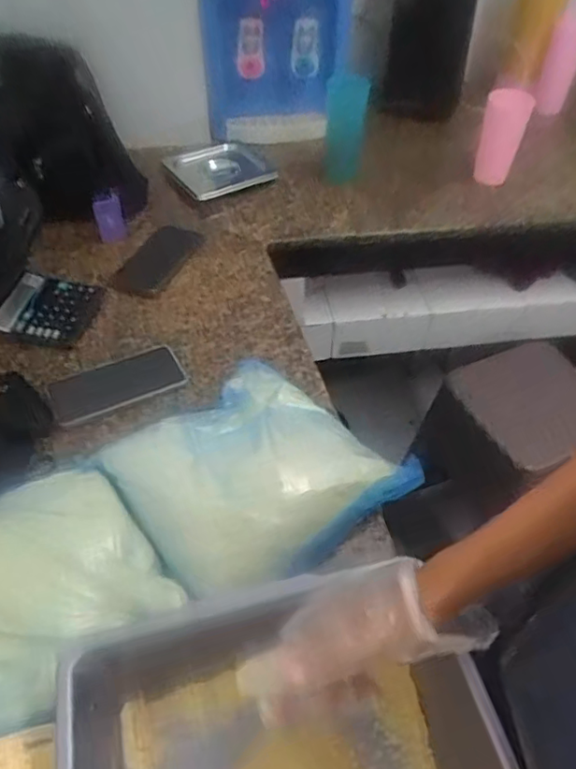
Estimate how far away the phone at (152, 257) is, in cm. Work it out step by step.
Opposite edges: (184, 228), (128, 294)
Actual size across the line of sight: about 13.8 cm
Size in pixels = sqrt((184 - 128)^2 + (294 - 228)^2) = 87 px
Focal length: about 600 px
Depth = focal length * actual size / size in pixels = 600 * 13.8 / 87 = 95.2 cm
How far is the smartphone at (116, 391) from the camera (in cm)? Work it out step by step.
Opposite edges: (51, 409), (179, 361)
Actual size across the line of sight: about 17.7 cm
Size in pixels = sqrt((179 - 51)^2 + (409 - 361)^2) = 137 px
Depth = focal length * actual size / size in pixels = 600 * 17.7 / 137 = 77.5 cm
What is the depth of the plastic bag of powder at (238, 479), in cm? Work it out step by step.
Opposite edges: (166, 568), (355, 435)
Actual size across the line of sight: about 25.5 cm
Size in pixels = sqrt((355 - 166)^2 + (568 - 435)^2) = 231 px
Depth = focal length * actual size / size in pixels = 600 * 25.5 / 231 = 66.2 cm
